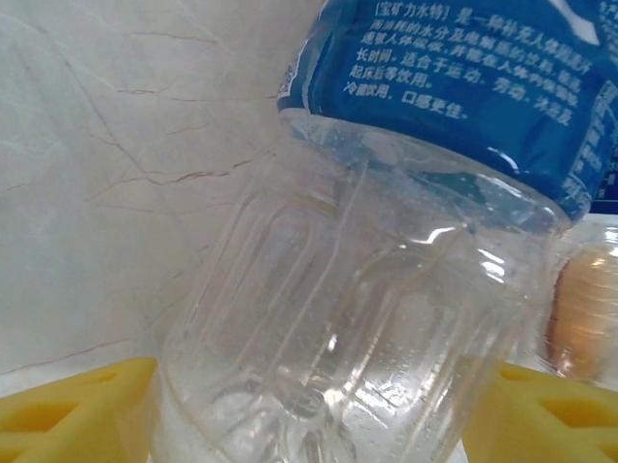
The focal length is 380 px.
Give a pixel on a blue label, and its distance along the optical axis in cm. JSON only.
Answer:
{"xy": [444, 91], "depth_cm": 6.6}

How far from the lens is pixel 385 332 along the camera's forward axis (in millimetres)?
117

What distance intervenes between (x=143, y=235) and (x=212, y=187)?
0.026m

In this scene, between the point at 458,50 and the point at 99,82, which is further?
the point at 99,82

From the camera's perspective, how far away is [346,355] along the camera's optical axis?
118 mm

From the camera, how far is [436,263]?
0.115m

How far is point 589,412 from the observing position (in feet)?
0.229

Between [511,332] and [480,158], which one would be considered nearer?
[480,158]

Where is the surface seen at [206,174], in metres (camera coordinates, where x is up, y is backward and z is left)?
(0.017, -0.114, 0.031)

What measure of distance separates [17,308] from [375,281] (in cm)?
11.1

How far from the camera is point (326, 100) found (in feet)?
0.256

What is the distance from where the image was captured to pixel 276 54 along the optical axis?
0.368ft

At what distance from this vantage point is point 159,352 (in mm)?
118

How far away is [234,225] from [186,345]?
0.040 meters

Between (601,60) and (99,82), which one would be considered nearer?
(601,60)

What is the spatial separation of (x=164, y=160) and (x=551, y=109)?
0.321 feet

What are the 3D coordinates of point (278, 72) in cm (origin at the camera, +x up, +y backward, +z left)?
(4.7, -11.3, 0.9)

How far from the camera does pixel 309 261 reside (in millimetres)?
115
